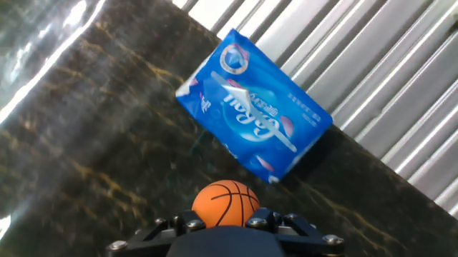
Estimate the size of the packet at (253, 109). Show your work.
True size ≈ 13.7 cm
Opposite edges: (202, 62), (302, 155)
Size in pixels = √((302 − 202)² + (155 − 62)²) = 137 px
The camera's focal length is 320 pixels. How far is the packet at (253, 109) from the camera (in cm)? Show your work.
Depth = focal length × true size ÷ size in pixels = 320 × 13.7 ÷ 137 = 32.0 cm
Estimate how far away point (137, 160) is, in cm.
37.9
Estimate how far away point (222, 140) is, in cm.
33.4
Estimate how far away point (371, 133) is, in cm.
36.8
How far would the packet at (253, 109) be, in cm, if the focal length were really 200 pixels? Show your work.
Depth = focal length × true size ÷ size in pixels = 200 × 13.7 ÷ 137 = 20.0 cm
